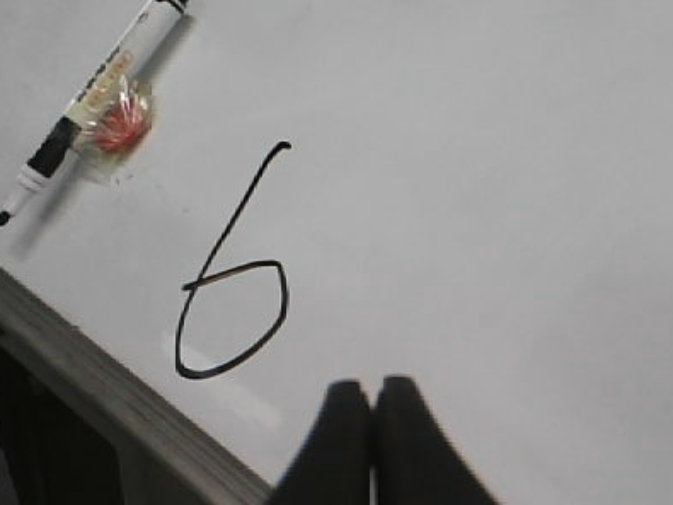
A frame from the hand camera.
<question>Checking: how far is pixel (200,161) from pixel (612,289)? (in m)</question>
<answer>0.194 m</answer>
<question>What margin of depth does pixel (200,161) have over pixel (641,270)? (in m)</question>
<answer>0.102 m</answer>
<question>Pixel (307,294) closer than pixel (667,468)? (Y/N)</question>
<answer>N</answer>
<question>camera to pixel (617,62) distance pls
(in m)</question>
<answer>0.312 m</answer>
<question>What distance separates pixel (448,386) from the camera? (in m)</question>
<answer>0.297 m</answer>
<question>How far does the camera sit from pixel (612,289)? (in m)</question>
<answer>0.284 m</answer>
